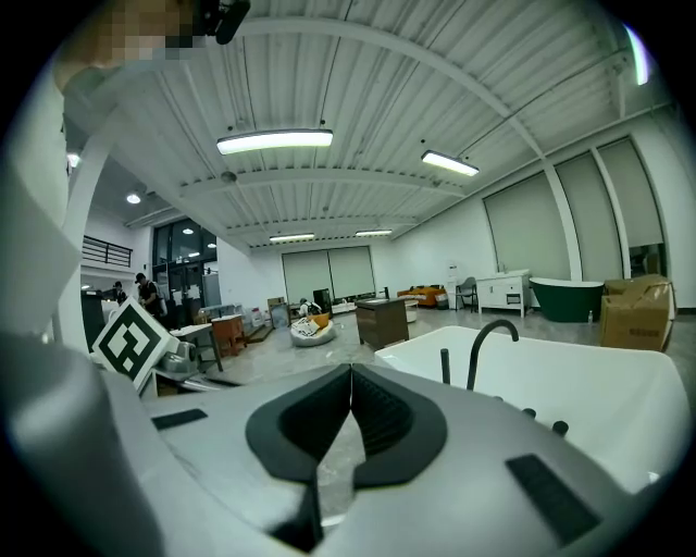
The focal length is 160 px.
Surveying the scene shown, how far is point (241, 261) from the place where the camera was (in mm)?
5206

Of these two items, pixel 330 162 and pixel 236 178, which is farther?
pixel 330 162

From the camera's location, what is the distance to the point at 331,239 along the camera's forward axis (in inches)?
243.28

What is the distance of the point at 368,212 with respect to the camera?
4320mm

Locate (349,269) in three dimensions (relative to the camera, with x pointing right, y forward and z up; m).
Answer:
(-0.082, 6.368, 0.505)

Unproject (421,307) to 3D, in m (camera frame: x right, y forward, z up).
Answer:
(2.206, 4.954, -0.795)

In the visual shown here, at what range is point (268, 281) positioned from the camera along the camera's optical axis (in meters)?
5.49

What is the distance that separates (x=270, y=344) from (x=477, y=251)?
17.723 feet

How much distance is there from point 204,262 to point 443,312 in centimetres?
813.8

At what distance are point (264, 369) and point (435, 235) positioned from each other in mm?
5443

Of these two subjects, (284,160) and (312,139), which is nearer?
(312,139)

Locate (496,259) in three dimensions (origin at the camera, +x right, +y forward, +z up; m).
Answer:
(3.306, 3.031, 0.523)

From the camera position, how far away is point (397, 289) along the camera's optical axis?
22.411ft

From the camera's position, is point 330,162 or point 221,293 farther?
point 221,293

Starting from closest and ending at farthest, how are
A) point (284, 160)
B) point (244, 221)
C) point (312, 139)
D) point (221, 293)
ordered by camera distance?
point (312, 139), point (284, 160), point (244, 221), point (221, 293)

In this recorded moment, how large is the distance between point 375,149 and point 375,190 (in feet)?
3.97

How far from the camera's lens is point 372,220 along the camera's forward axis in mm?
4650

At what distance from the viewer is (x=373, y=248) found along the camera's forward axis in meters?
6.66

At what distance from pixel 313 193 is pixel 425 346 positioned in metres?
3.16

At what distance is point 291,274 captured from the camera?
5796mm

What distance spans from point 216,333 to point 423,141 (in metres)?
4.82

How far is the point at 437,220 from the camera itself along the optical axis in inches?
177.81

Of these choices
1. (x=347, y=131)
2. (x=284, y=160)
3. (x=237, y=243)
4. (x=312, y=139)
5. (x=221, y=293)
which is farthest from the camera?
(x=221, y=293)
